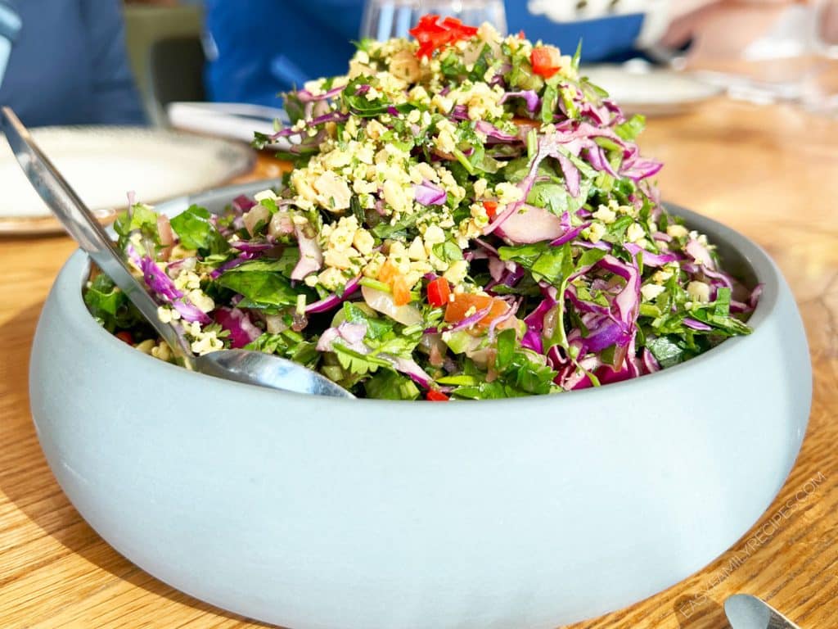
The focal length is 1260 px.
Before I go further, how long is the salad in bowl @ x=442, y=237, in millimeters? 204 mm.
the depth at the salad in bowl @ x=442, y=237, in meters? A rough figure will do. 0.39 m.
